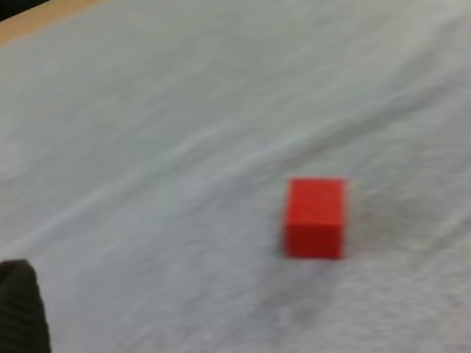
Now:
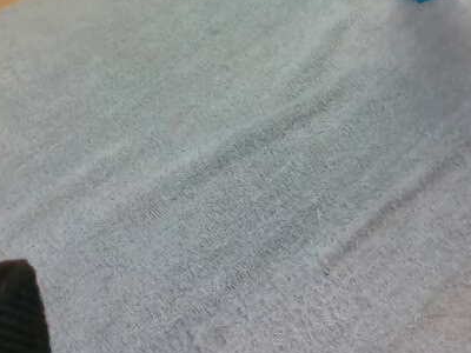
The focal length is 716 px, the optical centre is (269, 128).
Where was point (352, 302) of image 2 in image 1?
[442, 300]
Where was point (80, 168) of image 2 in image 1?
[183, 146]
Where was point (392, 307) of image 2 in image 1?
out of view
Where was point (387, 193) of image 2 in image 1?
out of view
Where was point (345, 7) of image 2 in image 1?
[458, 4]
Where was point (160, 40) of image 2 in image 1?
[268, 28]
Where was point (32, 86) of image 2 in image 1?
[144, 66]
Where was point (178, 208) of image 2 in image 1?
[272, 191]
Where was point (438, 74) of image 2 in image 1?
out of view
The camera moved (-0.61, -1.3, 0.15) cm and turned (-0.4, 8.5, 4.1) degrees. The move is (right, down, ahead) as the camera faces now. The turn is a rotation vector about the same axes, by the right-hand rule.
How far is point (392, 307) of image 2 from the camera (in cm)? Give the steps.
Same point in image 1: out of view, so can't triangulate
Estimated depth ≈ 46.3 cm
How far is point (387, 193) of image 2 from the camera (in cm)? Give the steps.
Same point in image 1: out of view, so can't triangulate
Estimated depth ≈ 52.9 cm
